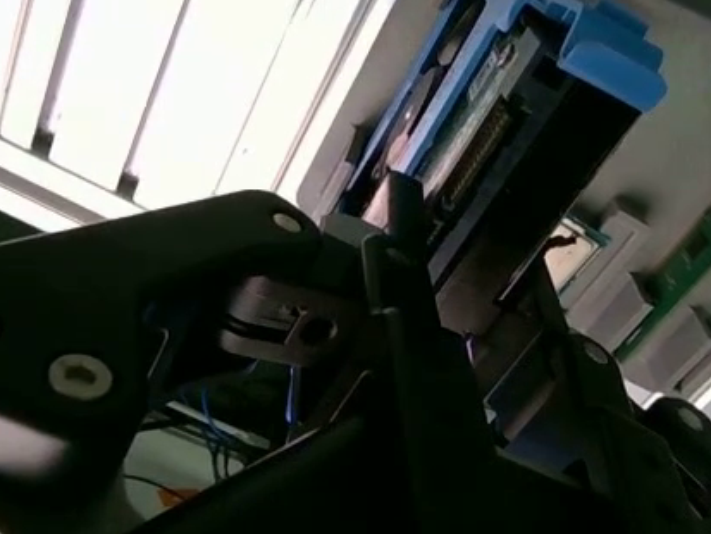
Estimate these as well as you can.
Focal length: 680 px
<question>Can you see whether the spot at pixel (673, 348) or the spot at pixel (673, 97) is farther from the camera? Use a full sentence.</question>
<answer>Seen from the camera, of the spot at pixel (673, 348) and the spot at pixel (673, 97) the further one is the spot at pixel (673, 348).</answer>
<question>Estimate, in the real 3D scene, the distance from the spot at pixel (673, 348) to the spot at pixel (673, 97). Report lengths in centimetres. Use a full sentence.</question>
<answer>The segment joining the spot at pixel (673, 348) and the spot at pixel (673, 97) has a length of 11.3 centimetres.</answer>
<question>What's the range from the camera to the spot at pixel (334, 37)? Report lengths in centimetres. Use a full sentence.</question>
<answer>The spot at pixel (334, 37) lies at roughly 27.1 centimetres from the camera.</answer>
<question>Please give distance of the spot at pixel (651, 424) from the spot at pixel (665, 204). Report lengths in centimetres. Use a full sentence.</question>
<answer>Measured in 3D, the distance from the spot at pixel (651, 424) to the spot at pixel (665, 204) is 18.9 centimetres.</answer>
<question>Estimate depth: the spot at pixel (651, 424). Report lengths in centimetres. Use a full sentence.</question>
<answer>From the look of it, the spot at pixel (651, 424) is 11.5 centimetres from the camera.</answer>
